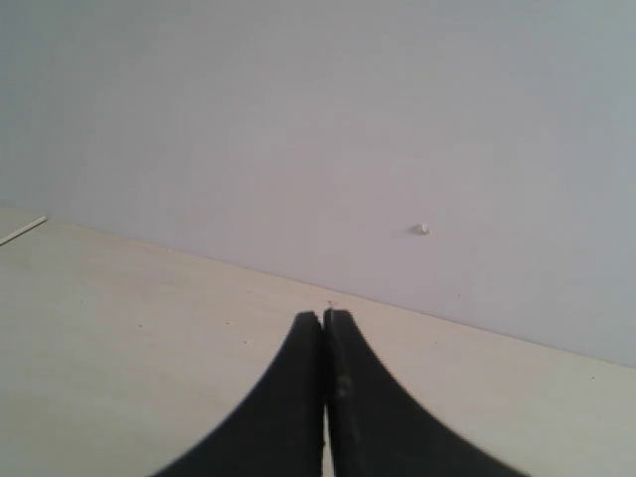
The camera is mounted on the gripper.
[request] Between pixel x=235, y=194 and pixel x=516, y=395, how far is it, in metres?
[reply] They're about 0.435 m apart.
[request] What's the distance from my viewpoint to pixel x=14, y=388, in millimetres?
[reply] Maybe 417 mm.
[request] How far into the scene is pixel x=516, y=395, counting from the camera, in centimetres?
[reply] The depth is 58.9 cm.
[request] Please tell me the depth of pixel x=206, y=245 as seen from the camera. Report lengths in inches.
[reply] 28.3 in.
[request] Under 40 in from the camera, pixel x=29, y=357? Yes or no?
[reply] yes
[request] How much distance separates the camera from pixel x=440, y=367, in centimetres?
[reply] It's 60.6 cm away.
